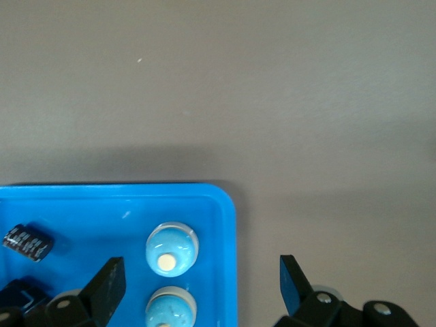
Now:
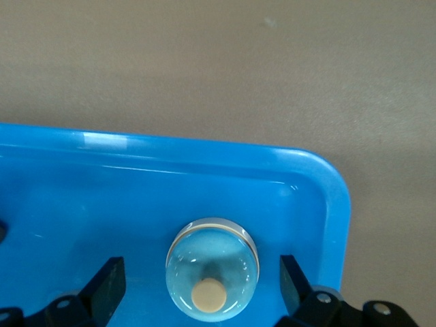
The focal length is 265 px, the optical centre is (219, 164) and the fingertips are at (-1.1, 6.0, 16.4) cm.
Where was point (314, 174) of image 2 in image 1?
[214, 196]
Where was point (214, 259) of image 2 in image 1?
[168, 244]
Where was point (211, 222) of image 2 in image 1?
[168, 224]
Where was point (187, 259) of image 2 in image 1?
[155, 245]
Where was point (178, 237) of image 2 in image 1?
[152, 234]
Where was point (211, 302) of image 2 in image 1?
[168, 265]
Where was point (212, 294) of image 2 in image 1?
[168, 261]
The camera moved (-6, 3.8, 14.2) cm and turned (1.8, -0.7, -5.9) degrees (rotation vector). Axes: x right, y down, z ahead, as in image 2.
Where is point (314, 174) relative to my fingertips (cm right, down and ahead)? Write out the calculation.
Same point in image 1: (214, 196)
Lens distortion: small
Corrected for the turn = (214, 196) rotated by (-1.8, 0.7, 5.9) degrees = (214, 204)
Disparity in x = 214 - 314 = -100 px
Pixels from centre = 214 - 219 = -5 px
Depth = (focal length * move right - pixels from centre * move ahead) / disparity = (265 * (-6) - (-5) * 14.2) / (-100) = (-1590 - (-71)) / (-100) = -1519 / (-100) = 15.2 cm
Right of the camera = (x - centre x) * depth / focal length = (314 - 219) * 15.2 / 265 = 5.4 cm
Down from the camera = (y - centre y) * depth / focal length = (174 - 164) * 15.2 / 265 = 0.6 cm
Offset = (right, down, depth) - fingertips = (5.4, 0.6, 15.2) - (-1.1, 6.0, 16.4) = (6.5, -5.4, -1.2) cm
Would the fingertips close on that exact spot? no
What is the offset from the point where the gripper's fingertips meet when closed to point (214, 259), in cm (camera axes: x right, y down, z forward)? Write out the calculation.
Same point in image 1: (168, 244)
Lens distortion: small
Corrected for the turn = (168, 244) rotated by (-1.8, 0.7, 5.9) degrees = (162, 247)
Disparity in x = 162 - 214 = -52 px
Pixels from centre = 162 - 219 = -57 px
Depth = (focal length * move right - pixels from centre * move ahead) / disparity = (265 * (-6) - (-57) * 14.2) / (-52) = (-1590 - (-809.4)) / (-52) = -780.6 / (-52) = 15.0 cm
Right of the camera = (x - centre x) * depth / focal length = (214 - 219) * 15.0 / 265 = -0.3 cm
Down from the camera = (y - centre y) * depth / focal length = (259 - 164) * 15.0 / 265 = 5.4 cm
Offset = (right, down, depth) - fingertips = (-0.3, 5.4, 15.0) - (-1.1, 6.0, 16.4) = (0.8, -0.6, -1.4) cm
Would the fingertips close on that exact spot? yes
